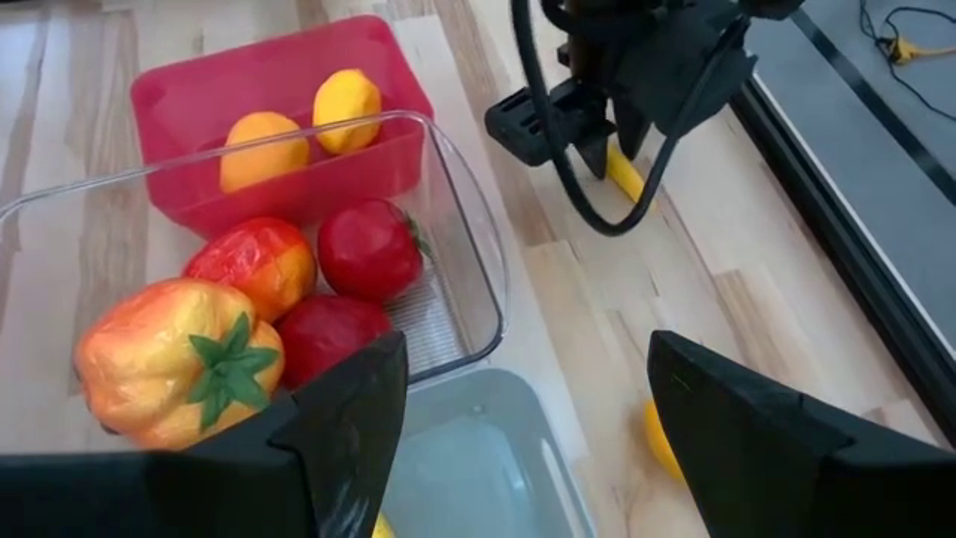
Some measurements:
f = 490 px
| vertical aim offset for the yellow lemon near column 347, row 96, gripper frame (centimetres) | 5 up |
| the orange fruit near column 266, row 162 distance (gripper tips) (centimetres) | 28 |
| lateral move to align with the yellow lemon near column 347, row 96 (centimetres) | 11 left |
